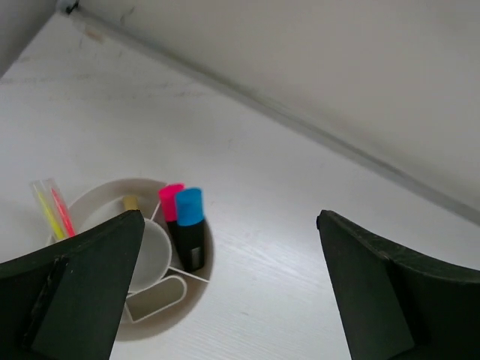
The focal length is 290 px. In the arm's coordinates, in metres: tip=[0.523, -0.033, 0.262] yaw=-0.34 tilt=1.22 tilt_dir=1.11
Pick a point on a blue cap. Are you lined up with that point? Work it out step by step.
Blue cap: at (189, 206)
Going straight down, the gripper lands at: (191, 246)
Error right in the image ~ -0.007 m
Error up in the image ~ 0.034 m
Image right, in the arm's axes = (cos(yaw), sin(yaw)) = (cos(-0.34), sin(-0.34)) = (0.943, -0.333)
Image up, in the arm's axes = (-sin(yaw), cos(yaw)) = (0.333, 0.943)
Move = error right * image right + error up * image up = -0.007 * (0.943, -0.333) + 0.034 * (0.333, 0.943) = (0.005, 0.034) m
New position = tip + move = (0.523, -0.033) + (0.005, 0.034) = (0.528, 0.001) m
Length of the move = sqrt(0.005**2 + 0.034**2) = 0.034 m
Lined up (within 0.02 m)? 0.034 >= 0.02, so no
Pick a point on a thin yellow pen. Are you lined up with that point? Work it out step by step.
Thin yellow pen: at (57, 229)
Going straight down, the gripper lands at: (191, 246)
Error right in the image ~ -0.117 m
Error up in the image ~ 0.011 m
Image right, in the arm's axes = (cos(yaw), sin(yaw)) = (cos(-0.34), sin(-0.34)) = (0.943, -0.333)
Image up, in the arm's axes = (-sin(yaw), cos(yaw)) = (0.333, 0.943)
Move = error right * image right + error up * image up = -0.117 * (0.943, -0.333) + 0.011 * (0.333, 0.943) = (-0.107, 0.049) m
New position = tip + move = (0.523, -0.033) + (-0.107, 0.049) = (0.416, 0.016) m
Length of the move = sqrt((-0.107)**2 + 0.049**2) = 0.118 m
Lined up (within 0.02 m)? 0.118 >= 0.02, so no
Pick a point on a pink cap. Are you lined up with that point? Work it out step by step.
Pink cap: at (167, 193)
Going straight down, the gripper lands at: (191, 246)
Error right in the image ~ -0.027 m
Error up in the image ~ 0.047 m
Image right, in the arm's axes = (cos(yaw), sin(yaw)) = (cos(-0.34), sin(-0.34)) = (0.943, -0.333)
Image up, in the arm's axes = (-sin(yaw), cos(yaw)) = (0.333, 0.943)
Move = error right * image right + error up * image up = -0.027 * (0.943, -0.333) + 0.047 * (0.333, 0.943) = (-0.010, 0.053) m
New position = tip + move = (0.523, -0.033) + (-0.010, 0.053) = (0.513, 0.020) m
Length of the move = sqrt((-0.010)**2 + 0.053**2) = 0.054 m
Lined up (within 0.02 m)? 0.054 >= 0.02, so no
